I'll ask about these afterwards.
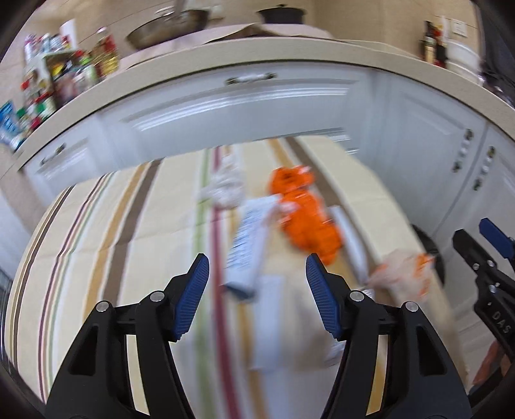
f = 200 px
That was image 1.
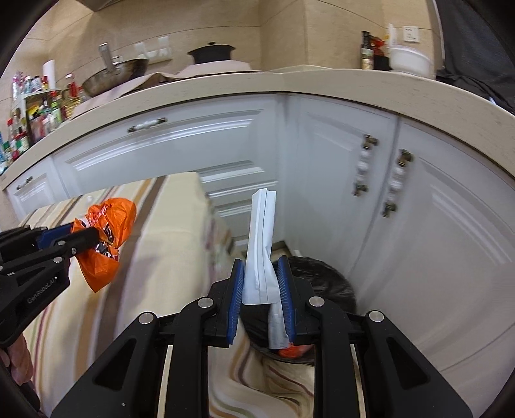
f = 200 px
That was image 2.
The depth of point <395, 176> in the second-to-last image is 0.538 metres.
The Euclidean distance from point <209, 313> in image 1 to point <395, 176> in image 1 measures 0.658 metres.
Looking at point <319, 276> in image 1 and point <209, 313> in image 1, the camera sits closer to point <319, 276> in image 1.
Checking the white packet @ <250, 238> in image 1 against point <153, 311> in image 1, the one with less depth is point <153, 311> in image 1.
